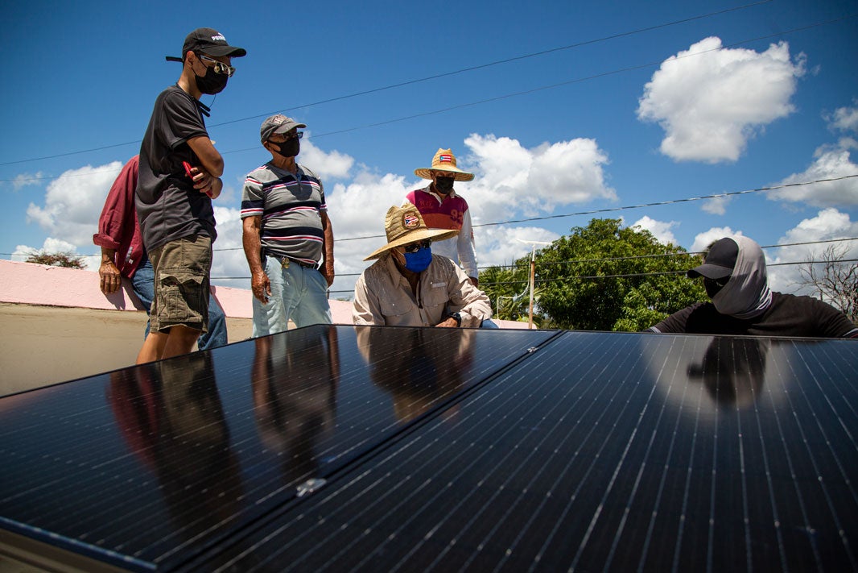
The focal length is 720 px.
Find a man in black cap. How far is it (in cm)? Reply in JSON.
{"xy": [182, 195], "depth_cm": 268.7}
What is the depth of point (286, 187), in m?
3.55
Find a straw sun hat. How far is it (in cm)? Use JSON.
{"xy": [407, 230], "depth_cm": 313.7}
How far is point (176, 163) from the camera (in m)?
2.70
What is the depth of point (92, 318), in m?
3.88
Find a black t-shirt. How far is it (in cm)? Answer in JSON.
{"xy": [170, 175], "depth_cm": 269.8}
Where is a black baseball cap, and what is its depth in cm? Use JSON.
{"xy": [210, 43], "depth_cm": 276.7}
